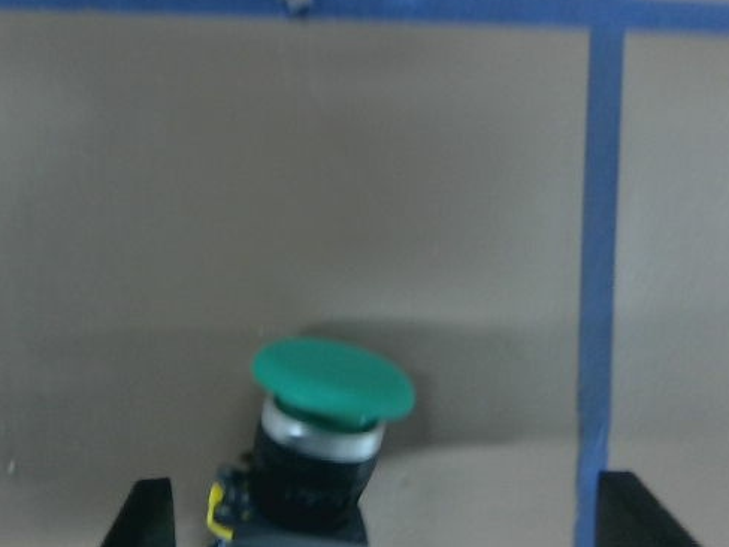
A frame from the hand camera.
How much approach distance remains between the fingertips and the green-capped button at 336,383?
0.8 inches more.

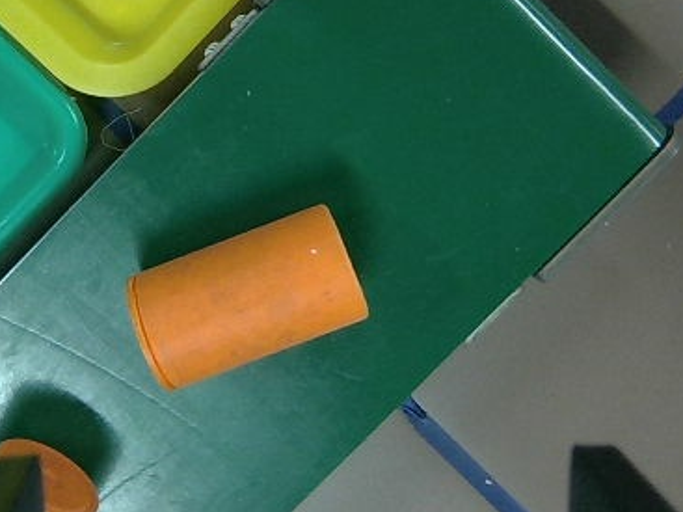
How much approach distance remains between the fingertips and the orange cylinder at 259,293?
6.0 inches more.

